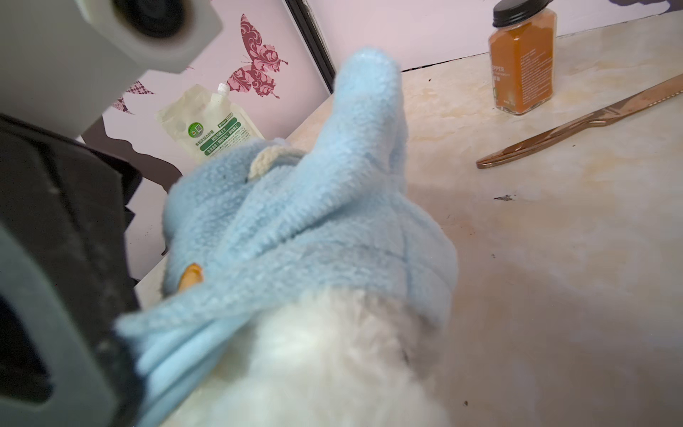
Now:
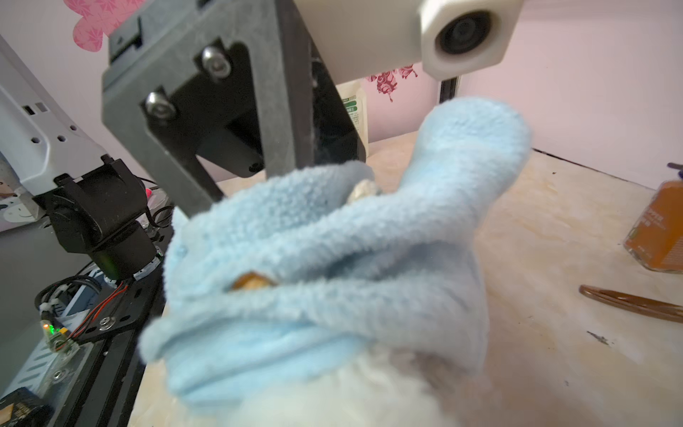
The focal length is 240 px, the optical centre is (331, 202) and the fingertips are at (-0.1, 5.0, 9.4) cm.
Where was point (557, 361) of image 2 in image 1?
[480, 241]
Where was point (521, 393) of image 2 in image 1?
[463, 291]
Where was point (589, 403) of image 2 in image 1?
[514, 260]
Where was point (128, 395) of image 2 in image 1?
out of view
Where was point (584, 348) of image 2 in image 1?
[496, 215]
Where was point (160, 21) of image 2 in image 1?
out of view
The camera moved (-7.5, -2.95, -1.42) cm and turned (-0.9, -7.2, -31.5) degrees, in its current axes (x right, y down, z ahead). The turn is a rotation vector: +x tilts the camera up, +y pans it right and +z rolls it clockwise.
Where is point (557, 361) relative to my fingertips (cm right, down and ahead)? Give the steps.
Same point in image 1: (480, 241)
Lens distortion: small
Corrected for the turn = (480, 241) rotated by (0.9, 7.2, 31.5) degrees = (477, 326)
Shift in x = 477 - 557 = -80 px
Pixels from centre = 477 - 331 = 146 px
Depth = (focal length × move right - pixels from centre × move ahead) / shift = (240 × (-7.5) - 146 × (-1.42)) / (-80) = (-1800 - (-207.32)) / (-80) = -1592.68 / (-80) = 19.9 cm
Right of the camera ≈ 18.7 cm
Down from the camera ≈ 12.4 cm
From the fingertips = (right, down, depth) - fingertips = (18.7, 12.4, 19.9) - (-0.1, 5.0, 9.4) = (18.8, 7.4, 10.5) cm
Between the fingers? no
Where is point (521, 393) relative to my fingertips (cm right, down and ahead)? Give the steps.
Same point in image 1: (463, 291)
Lens distortion: small
Corrected for the turn = (463, 291) rotated by (0.9, 7.2, 31.5) degrees = (431, 360)
Shift in x = 431 - 521 = -90 px
Pixels from centre = 431 - 331 = 100 px
Depth = (focal length × move right - pixels from centre × move ahead) / shift = (240 × (-7.5) - 100 × (-1.42)) / (-90) = (-1800 - (-142)) / (-90) = -1658 / (-90) = 18.4 cm
Right of the camera ≈ 14.6 cm
Down from the camera ≈ 13.7 cm
From the fingertips = (right, down, depth) - fingertips = (14.6, 13.7, 18.4) - (-0.1, 5.0, 9.4) = (14.7, 8.7, 9.0) cm
Between the fingers? no
